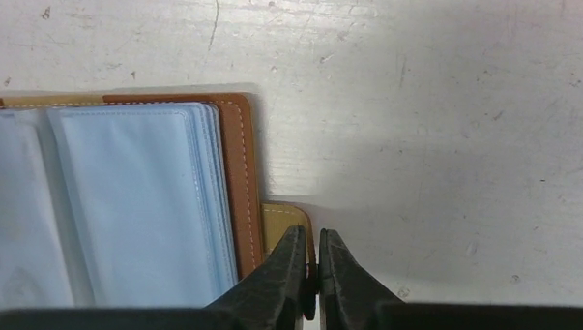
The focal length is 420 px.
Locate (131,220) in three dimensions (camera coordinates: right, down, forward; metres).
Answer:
(-0.064, 0.022, 0.173)

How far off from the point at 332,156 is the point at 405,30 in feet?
0.17

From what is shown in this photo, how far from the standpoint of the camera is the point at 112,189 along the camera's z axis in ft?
0.56

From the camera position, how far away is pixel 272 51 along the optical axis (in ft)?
0.49

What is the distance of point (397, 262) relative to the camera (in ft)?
0.54

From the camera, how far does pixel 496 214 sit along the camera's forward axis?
0.494ft

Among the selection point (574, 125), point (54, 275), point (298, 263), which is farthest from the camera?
point (54, 275)

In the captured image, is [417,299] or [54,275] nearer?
[417,299]

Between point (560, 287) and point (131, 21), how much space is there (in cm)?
19.0

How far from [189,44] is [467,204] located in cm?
11.8

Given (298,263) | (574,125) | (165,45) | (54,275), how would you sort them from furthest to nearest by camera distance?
(54,275) > (165,45) > (574,125) > (298,263)

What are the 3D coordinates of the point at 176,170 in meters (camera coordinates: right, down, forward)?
(-0.043, 0.002, 0.162)

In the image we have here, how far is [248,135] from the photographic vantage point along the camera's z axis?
0.515 feet

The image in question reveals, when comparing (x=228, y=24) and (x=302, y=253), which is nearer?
(x=302, y=253)

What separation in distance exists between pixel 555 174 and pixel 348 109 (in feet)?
0.25

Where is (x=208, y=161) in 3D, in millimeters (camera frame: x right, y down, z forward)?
(-30, -1, 158)

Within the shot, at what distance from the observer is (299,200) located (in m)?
0.17

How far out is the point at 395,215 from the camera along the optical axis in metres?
0.16

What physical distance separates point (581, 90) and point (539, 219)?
47 mm

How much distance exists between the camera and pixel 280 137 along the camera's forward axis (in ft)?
0.52

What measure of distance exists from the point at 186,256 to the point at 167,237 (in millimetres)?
11

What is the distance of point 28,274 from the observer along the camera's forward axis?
192mm

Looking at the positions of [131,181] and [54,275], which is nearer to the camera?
[131,181]
